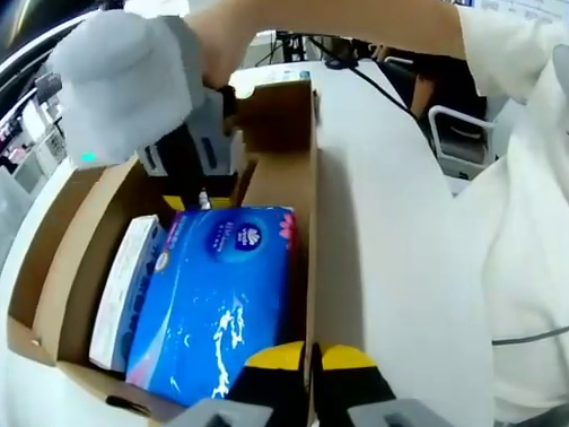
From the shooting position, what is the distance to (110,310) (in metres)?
0.118

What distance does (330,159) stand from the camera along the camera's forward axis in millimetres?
282

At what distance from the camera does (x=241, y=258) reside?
135 millimetres

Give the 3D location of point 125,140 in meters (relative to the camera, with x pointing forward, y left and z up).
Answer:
(0.078, 0.065, 0.031)

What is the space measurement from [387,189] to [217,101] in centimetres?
19.0

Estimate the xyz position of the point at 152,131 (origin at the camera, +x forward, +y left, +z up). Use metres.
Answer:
(0.088, 0.058, 0.037)

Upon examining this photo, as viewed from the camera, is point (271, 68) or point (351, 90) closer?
point (351, 90)

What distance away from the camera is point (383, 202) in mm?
226

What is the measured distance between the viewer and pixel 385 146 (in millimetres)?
288

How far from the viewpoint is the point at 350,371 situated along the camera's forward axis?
0.228ft

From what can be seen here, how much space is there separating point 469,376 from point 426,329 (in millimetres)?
58

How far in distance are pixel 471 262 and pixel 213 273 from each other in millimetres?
216

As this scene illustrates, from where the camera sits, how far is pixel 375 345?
142 millimetres

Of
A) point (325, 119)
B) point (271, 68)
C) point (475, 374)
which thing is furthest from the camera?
point (271, 68)

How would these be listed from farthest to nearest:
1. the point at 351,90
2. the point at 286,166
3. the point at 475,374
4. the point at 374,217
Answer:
1. the point at 351,90
2. the point at 286,166
3. the point at 374,217
4. the point at 475,374

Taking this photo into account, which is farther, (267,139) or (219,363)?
(267,139)

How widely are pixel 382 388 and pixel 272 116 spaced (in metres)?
0.272

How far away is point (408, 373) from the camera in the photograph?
4.81 inches

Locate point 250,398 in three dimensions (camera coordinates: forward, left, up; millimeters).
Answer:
(57, 12, -56)

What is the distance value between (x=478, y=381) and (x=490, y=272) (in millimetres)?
101

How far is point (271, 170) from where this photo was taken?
0.898 feet

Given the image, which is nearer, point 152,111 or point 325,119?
point 152,111

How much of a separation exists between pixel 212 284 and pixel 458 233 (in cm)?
22.2
